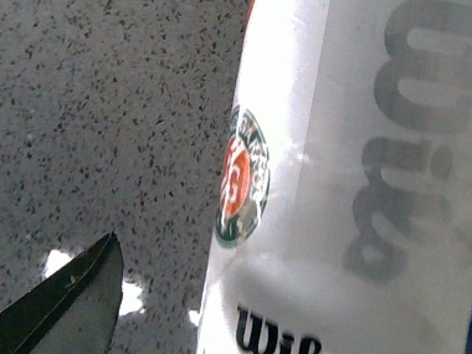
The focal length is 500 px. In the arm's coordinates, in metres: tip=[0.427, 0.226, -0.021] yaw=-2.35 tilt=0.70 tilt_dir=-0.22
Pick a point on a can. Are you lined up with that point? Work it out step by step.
Can: at (415, 0)
Spot straight below the gripper: (317, 251)
Error right in the picture ≈ 0.021 m
Error up in the picture ≈ 0.044 m
Picture right, in the arm's axes = (cos(yaw), sin(yaw)) = (cos(-2.35), sin(-2.35)) = (-0.703, -0.711)
Picture up, in the arm's axes = (-sin(yaw), cos(yaw)) = (0.711, -0.703)
Move = error right × picture right + error up × picture up = 0.021 × (-0.703, -0.711) + 0.044 × (0.711, -0.703) = (0.017, -0.046) m
New position = tip + move = (0.427, 0.226) + (0.017, -0.046) = (0.444, 0.180) m
Distance to move = √(0.017² + (-0.046)²) = 0.049 m
Lined up (within 0.02 m)? 0.049 ≥ 0.02, so no
